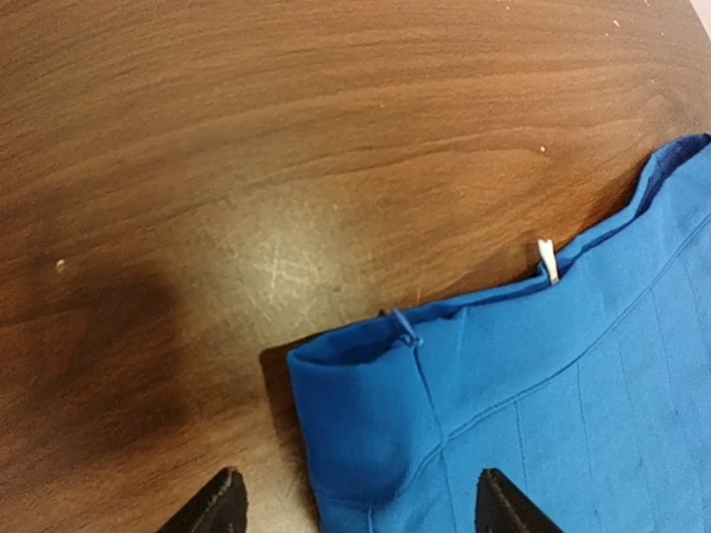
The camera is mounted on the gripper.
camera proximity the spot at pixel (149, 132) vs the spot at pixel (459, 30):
the spot at pixel (149, 132)
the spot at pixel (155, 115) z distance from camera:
4.8 inches
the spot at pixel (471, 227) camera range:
6.4 inches
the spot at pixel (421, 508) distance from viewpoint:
5.1 inches
